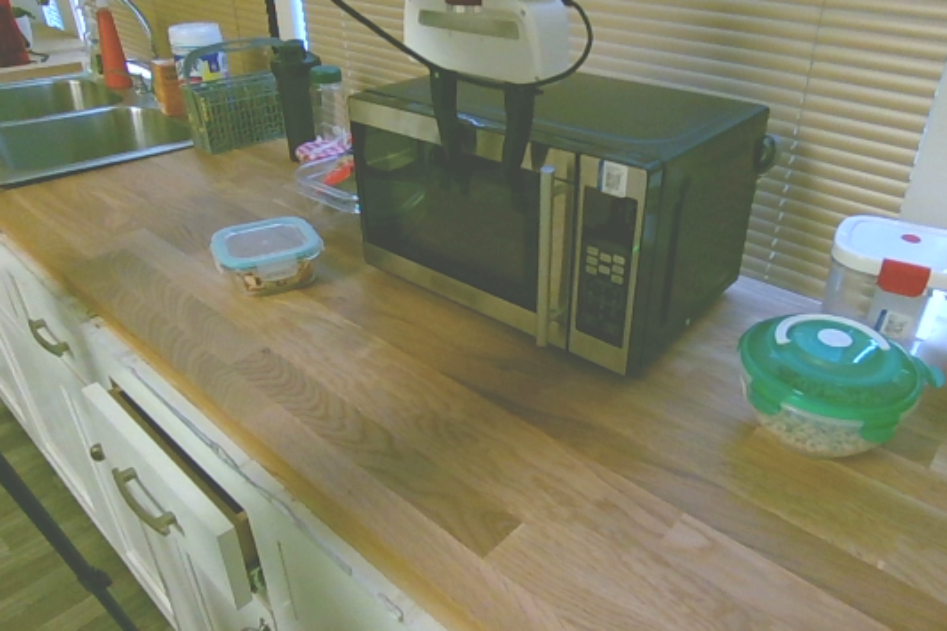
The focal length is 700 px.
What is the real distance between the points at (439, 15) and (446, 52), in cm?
3.5
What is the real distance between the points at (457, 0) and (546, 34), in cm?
9.8
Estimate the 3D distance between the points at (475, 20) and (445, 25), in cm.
4.2
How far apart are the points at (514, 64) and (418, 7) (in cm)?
14.0
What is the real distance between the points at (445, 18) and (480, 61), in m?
0.062
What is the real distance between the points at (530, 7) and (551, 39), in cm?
3.2
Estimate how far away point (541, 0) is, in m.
0.588
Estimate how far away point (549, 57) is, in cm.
60.4
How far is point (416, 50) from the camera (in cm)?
71.8
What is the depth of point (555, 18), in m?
0.598
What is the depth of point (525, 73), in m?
0.622
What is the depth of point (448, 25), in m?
0.672
